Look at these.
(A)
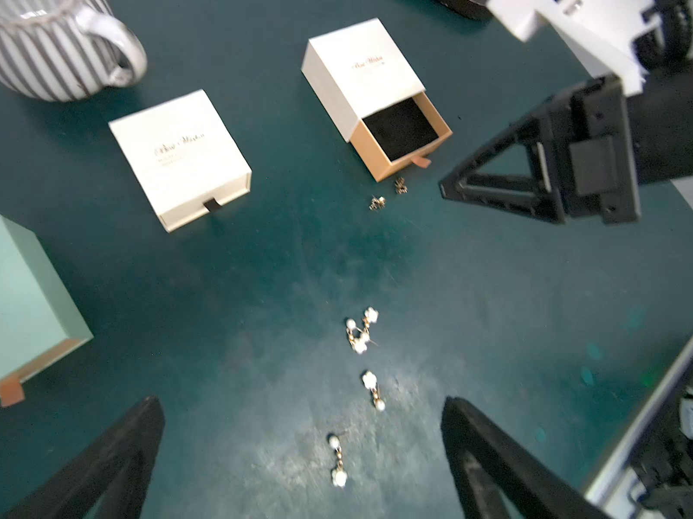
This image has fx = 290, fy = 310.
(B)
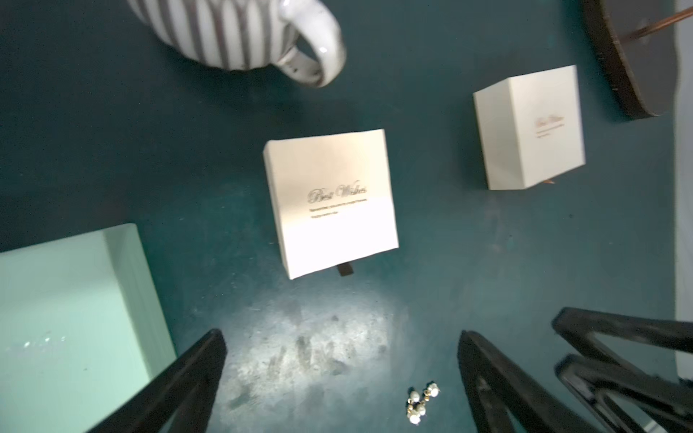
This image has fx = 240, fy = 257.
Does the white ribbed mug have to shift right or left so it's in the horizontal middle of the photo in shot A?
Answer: Right.
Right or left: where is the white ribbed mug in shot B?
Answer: Left.
